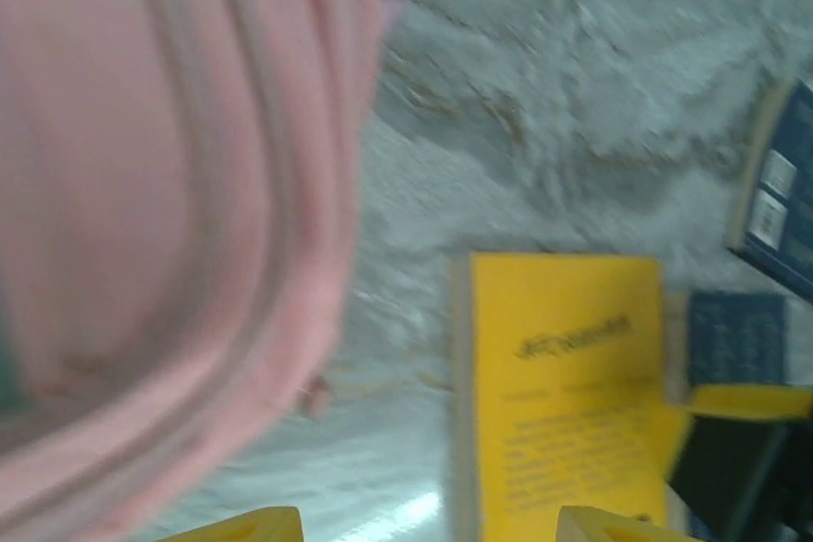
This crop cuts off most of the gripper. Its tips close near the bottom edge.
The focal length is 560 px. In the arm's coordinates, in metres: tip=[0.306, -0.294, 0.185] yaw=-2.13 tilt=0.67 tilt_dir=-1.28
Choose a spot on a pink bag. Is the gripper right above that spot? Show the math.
Pink bag: pixel (161, 137)
Spot straight below the gripper: (250, 424)
Offset right in the picture ≈ -0.038 m
Offset up in the picture ≈ 0.119 m
Picture right, in the arm's axes = (cos(yaw), sin(yaw)) = (cos(-2.13), sin(-2.13)) = (-0.531, -0.848)
Picture up, in the arm's axes = (-sin(yaw), cos(yaw)) = (0.848, -0.531)
Move = offset right × picture right + offset up × picture up = -0.038 × (-0.531, -0.848) + 0.119 × (0.848, -0.531) = (0.121, -0.031) m
Target = tip + move = (0.306, -0.294) + (0.121, -0.031) = (0.427, -0.325) m
Length of the move = √(0.121² + (-0.031)²) = 0.125 m
Lined up (within 0.02 m)? 0.125 ≥ 0.02, so no
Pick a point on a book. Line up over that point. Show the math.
Book: pixel (557, 334)
Spot straight below the gripper: (250, 424)
Offset right in the picture ≈ 0.157 m
Offset up in the picture ≈ 0.039 m
Picture right, in the arm's axes = (cos(yaw), sin(yaw)) = (cos(-2.13), sin(-2.13)) = (-0.531, -0.848)
Picture up, in the arm's axes = (-sin(yaw), cos(yaw)) = (0.848, -0.531)
Move = offset right × picture right + offset up × picture up = 0.157 × (-0.531, -0.848) + 0.039 × (0.848, -0.531) = (-0.050, -0.154) m
Target = tip + move = (0.306, -0.294) + (-0.050, -0.154) = (0.256, -0.448) m
Length of the move = √((-0.050)² + (-0.154)²) = 0.162 m
Lined up before moving (within 0.02 m)? 0.162 ≥ 0.02, so no
